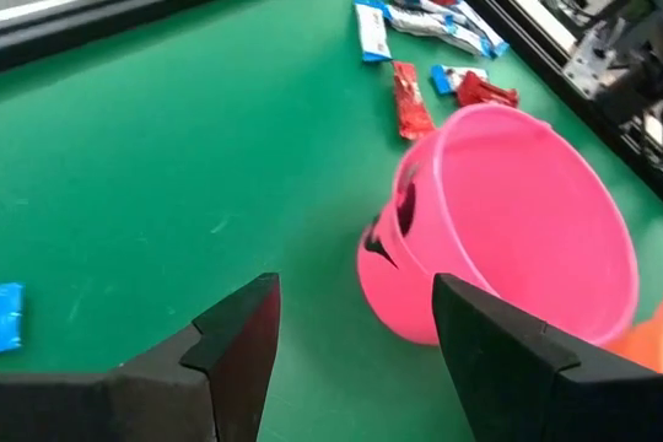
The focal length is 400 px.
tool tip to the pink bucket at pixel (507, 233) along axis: 19.1 cm
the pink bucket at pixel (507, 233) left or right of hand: right
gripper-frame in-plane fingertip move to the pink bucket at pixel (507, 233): right by 13.1 cm and down by 5.6 cm
